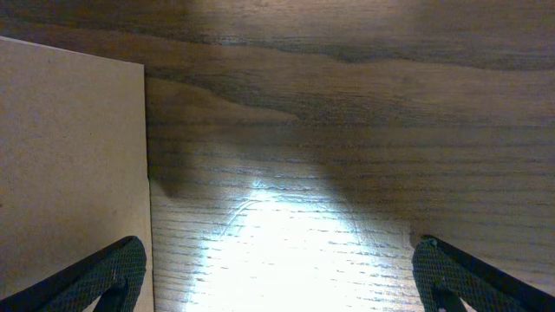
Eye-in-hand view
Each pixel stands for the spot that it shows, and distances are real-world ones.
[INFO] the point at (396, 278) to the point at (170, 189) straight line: 10 centimeters
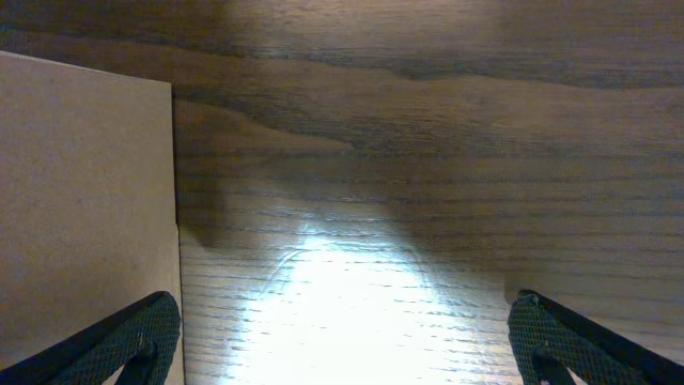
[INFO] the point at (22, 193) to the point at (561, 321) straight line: 11 centimeters
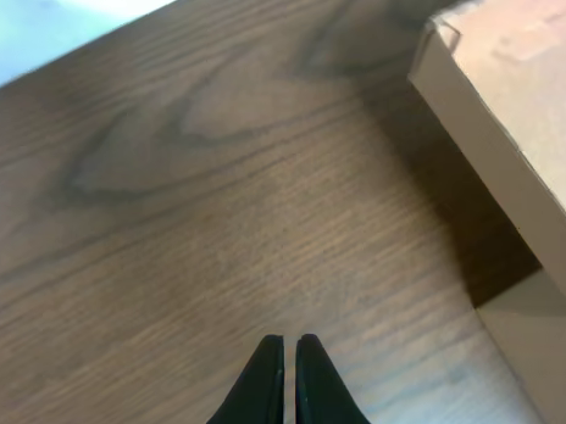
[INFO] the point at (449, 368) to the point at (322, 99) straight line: 21 centimeters
